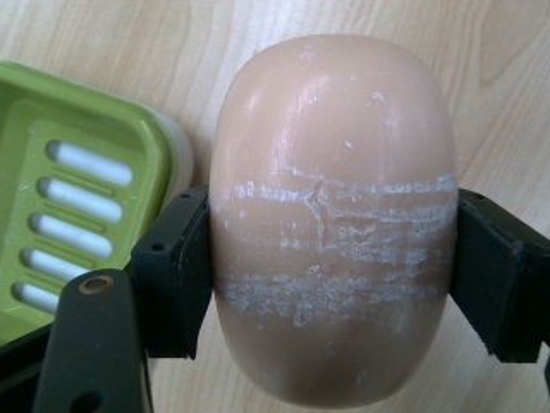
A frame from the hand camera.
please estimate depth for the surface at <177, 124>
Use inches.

6 inches

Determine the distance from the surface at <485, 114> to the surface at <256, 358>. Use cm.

13 centimeters

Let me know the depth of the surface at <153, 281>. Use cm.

7 centimeters

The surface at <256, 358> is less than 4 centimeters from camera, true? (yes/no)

No

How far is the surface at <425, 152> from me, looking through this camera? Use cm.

7 centimeters

